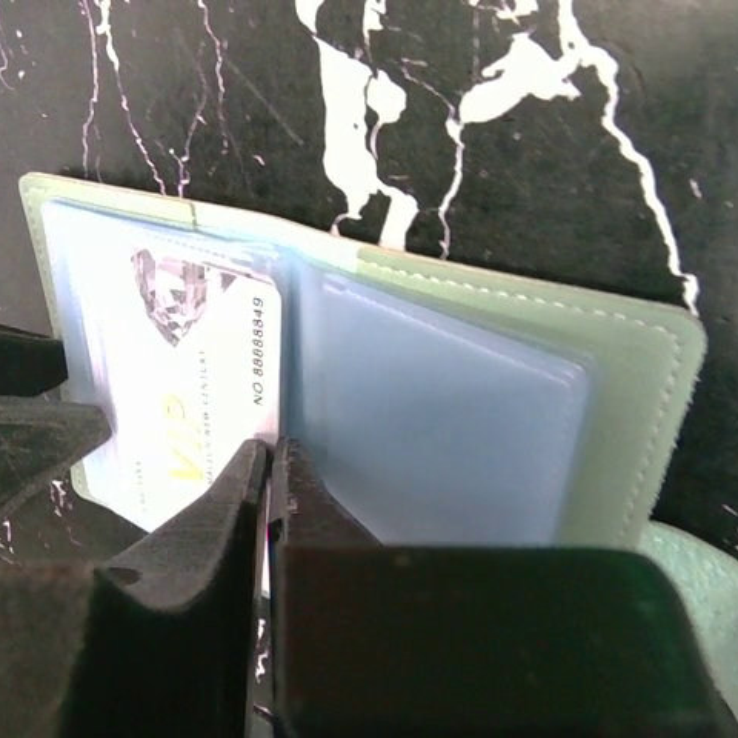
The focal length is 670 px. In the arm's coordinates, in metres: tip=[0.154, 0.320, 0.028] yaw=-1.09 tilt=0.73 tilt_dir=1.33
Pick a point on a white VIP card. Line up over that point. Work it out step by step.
White VIP card: pixel (179, 306)
Spot straight below the gripper: (304, 428)
Error right in the picture ≈ -0.029 m
Error up in the picture ≈ 0.027 m
Picture right, in the arm's axes = (cos(yaw), sin(yaw)) = (cos(-1.09), sin(-1.09)) = (0.462, -0.887)
Picture up, in the arm's axes = (-sin(yaw), cos(yaw)) = (0.887, 0.462)
Move = error right × picture right + error up × picture up = -0.029 × (0.462, -0.887) + 0.027 × (0.887, 0.462) = (0.011, 0.038) m
New position = tip + move = (0.154, 0.320) + (0.011, 0.038) = (0.165, 0.358) m
Length of the move = √(0.011² + 0.038²) = 0.040 m
Already lined up (within 0.02 m)? 0.040 ≥ 0.02, so no
